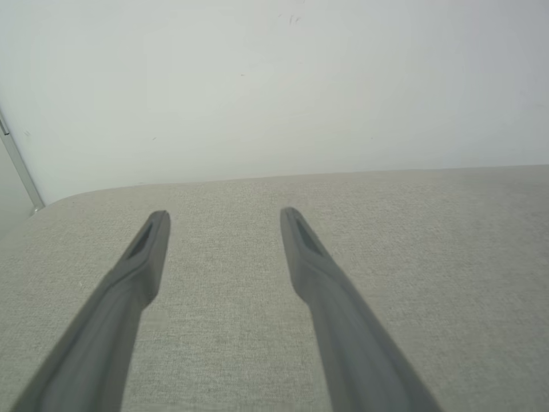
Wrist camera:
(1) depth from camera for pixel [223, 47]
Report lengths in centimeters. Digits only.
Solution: 54.1
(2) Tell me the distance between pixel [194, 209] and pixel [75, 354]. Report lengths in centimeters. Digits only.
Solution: 34.6
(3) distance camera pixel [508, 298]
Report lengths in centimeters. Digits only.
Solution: 25.5
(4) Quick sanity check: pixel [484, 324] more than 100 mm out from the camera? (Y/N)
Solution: Y
